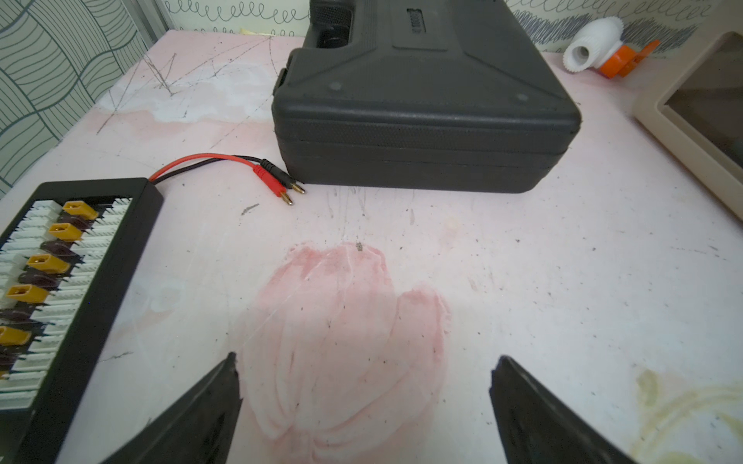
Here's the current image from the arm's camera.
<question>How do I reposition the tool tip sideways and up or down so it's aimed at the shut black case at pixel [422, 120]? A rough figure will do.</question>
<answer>right by 32 millimeters; up by 71 millimeters</answer>
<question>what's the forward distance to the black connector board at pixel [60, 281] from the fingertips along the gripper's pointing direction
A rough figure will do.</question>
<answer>roughly 45 millimeters</answer>
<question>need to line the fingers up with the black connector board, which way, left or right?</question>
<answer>left</answer>
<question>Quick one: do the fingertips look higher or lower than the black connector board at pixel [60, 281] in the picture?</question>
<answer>lower</answer>
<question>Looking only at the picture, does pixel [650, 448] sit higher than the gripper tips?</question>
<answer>no</answer>
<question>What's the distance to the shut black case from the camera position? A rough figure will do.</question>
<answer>roughly 149 millimeters</answer>
